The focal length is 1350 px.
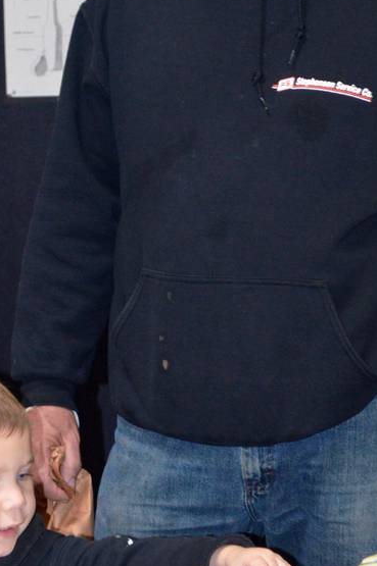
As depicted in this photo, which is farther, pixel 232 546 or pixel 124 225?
pixel 124 225

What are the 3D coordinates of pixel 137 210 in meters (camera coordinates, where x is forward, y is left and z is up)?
(1.92, 0.07, 0.10)

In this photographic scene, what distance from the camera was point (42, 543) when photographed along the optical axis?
1688 mm

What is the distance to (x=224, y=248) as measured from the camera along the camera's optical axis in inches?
71.5

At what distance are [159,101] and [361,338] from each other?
431 mm

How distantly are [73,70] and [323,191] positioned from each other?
47 cm

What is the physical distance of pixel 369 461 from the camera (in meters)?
1.85

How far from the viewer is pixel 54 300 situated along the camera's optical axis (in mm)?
2060

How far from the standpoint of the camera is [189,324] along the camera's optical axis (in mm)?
1828

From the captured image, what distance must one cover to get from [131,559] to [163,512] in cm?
26

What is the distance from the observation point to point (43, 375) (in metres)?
2.02

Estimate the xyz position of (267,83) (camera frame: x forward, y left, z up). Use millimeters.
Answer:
(1839, -108, 274)

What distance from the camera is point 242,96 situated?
1.84 meters

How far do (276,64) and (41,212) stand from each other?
45 cm

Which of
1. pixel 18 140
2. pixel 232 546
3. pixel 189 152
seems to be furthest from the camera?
pixel 18 140

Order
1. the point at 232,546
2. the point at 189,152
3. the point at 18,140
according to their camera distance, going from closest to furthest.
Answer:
the point at 232,546 < the point at 189,152 < the point at 18,140

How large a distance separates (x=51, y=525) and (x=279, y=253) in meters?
0.61

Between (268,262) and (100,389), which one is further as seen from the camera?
(100,389)

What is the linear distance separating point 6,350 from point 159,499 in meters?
1.04

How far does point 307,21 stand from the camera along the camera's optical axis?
185 centimetres

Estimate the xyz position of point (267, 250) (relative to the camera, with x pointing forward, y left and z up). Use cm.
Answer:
(180, -10, 4)

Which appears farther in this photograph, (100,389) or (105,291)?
(100,389)

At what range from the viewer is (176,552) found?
160 cm
